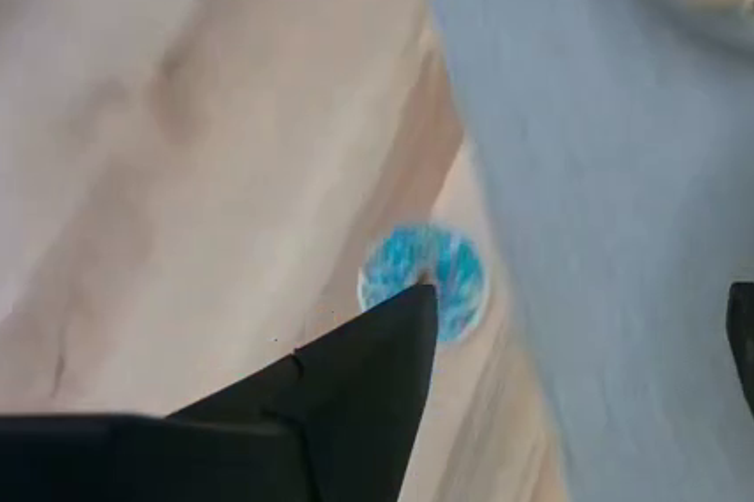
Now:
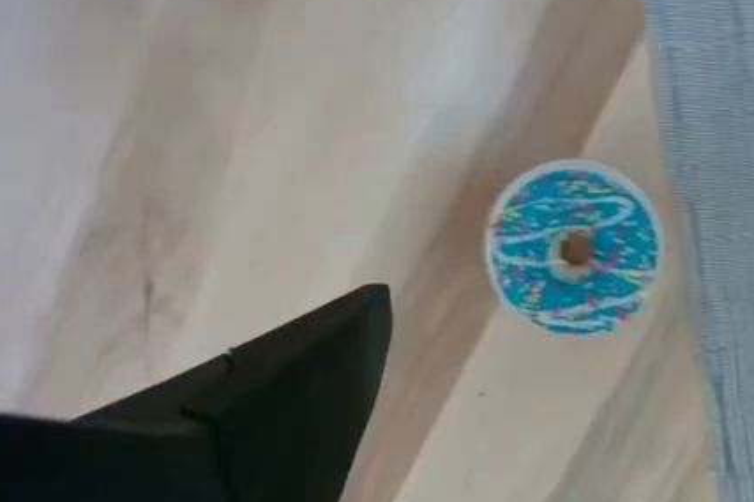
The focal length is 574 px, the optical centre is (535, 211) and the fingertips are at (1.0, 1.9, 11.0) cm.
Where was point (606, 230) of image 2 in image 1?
[444, 260]
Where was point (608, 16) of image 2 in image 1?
[438, 135]
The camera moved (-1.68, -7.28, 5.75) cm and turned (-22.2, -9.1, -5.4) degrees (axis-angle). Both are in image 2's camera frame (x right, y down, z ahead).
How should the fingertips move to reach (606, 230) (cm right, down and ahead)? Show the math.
Match in image 1: (444, 260)
Lens distortion: small
Without the rotation = (444, 260) rotated by (22.2, 9.1, 5.4) degrees = (541, 28)
Shift in y = 28 - 230 = -202 px
Pixels from centre = 28 - 211 = -183 px
Depth = (focal length * move down - pixels from centre * move ahead) / shift = (574 * (-7.28) - (-183) * 5.75) / (-202) = (-4178.72 - (-1052.25)) / (-202) = -3126.47 / (-202) = 15.5 cm
Right of the camera = (x - centre x) * depth / focal length = (606 - 535) * 15.5 / 574 = 1.9 cm
Down from the camera = (y - centre y) * depth / focal length = (230 - 211) * 15.5 / 574 = 0.5 cm
From the fingertips = (right, down, depth) - fingertips = (1.9, 0.5, 15.5) - (1.0, 1.9, 11.0) = (0.9, -1.4, 4.5) cm
Is that point where the fingertips would close? no
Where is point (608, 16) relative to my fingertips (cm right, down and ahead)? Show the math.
Match in image 1: (438, 135)
Lens distortion: small
Without the rotation = (438, 135) rotated by (22.2, 9.1, 5.4) degrees = (544, -120)
Shift in y = -120 - 16 = -136 px
Pixels from centre = -120 - 211 = -331 px
Depth = (focal length * move down - pixels from centre * move ahead) / shift = (574 * (-7.28) - (-331) * 5.75) / (-136) = (-4178.72 - (-1903.25)) / (-136) = -2275.47 / (-136) = 16.7 cm
Right of the camera = (x - centre x) * depth / focal length = (608 - 535) * 16.7 / 574 = 2.1 cm
Down from the camera = (y - centre y) * depth / focal length = (16 - 211) * 16.7 / 574 = -5.7 cm
From the fingertips = (right, down, depth) - fingertips = (2.1, -5.7, 16.7) - (1.0, 1.9, 11.0) = (1.1, -7.6, 5.7) cm
Is that point where the fingertips would close? no
